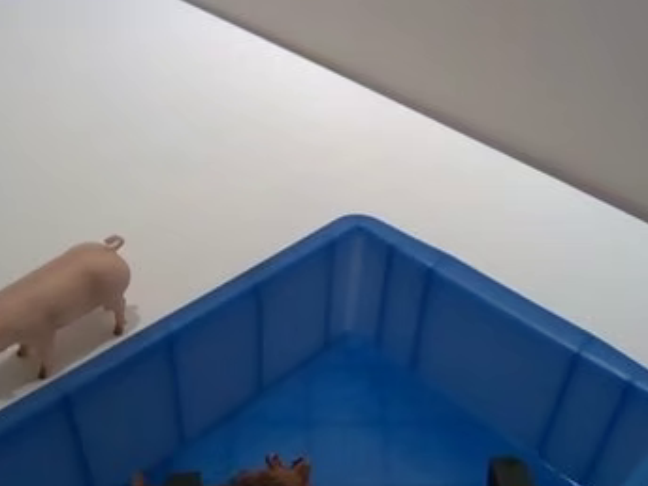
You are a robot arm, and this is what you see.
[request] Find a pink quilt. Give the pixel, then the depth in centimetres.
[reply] not in frame
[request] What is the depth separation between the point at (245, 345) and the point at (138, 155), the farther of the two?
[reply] 20.1 centimetres
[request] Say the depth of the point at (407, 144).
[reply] 55.8 centimetres
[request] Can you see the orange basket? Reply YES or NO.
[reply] NO
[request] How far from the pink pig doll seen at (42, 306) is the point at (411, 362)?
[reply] 17.7 centimetres
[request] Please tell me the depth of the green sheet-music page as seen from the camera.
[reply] no green sheet-music page visible
